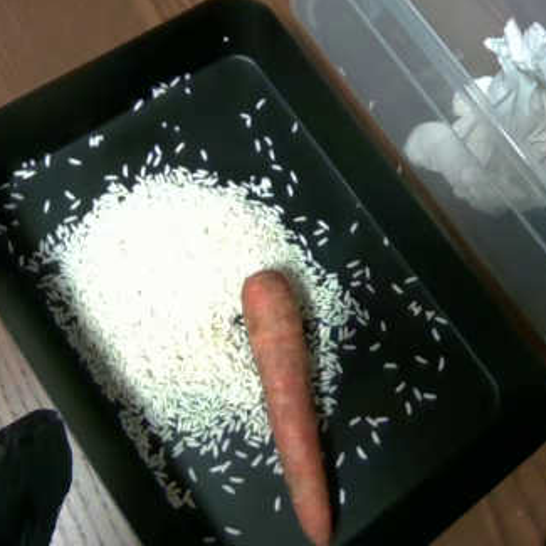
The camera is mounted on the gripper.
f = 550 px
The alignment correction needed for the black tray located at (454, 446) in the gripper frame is 8 cm to the right and 14 cm down.
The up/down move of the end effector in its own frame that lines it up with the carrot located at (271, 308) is 7 cm down.
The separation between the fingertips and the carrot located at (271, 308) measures 16 cm.
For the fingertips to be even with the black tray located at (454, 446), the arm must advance 13 cm.
